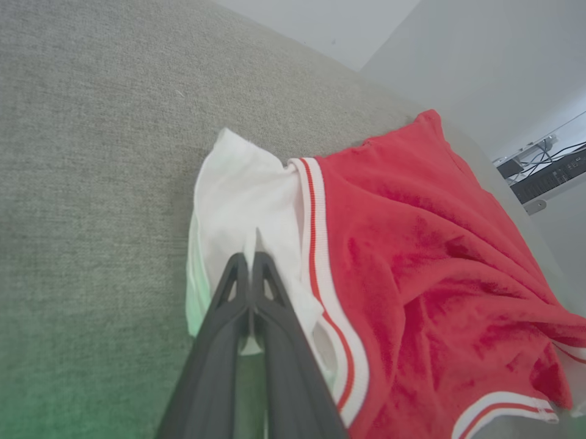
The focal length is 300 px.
<question>What's the range from the camera to the point at <4, 415>?</question>
<answer>6.5 centimeters.</answer>
<question>The point at <135, 55> and the point at <80, 268>: which is further from the camera?</question>
<answer>The point at <135, 55>.</answer>
<question>Please tell me the depth of the point at <7, 352> as seen from the camera.</question>
<answer>7.1 centimeters.</answer>
<question>Is the point at <464, 260> nearer to the camera than the point at <377, 62>, or the other way round?</question>
<answer>The point at <464, 260>.</answer>
<question>How far from the camera would you say the point at <223, 77> is?</question>
<answer>18.9 centimeters.</answer>
<question>If you measured straight from the point at <377, 62> to the point at <7, 352> with a ruler, what would you get?</question>
<answer>79.7 centimeters.</answer>
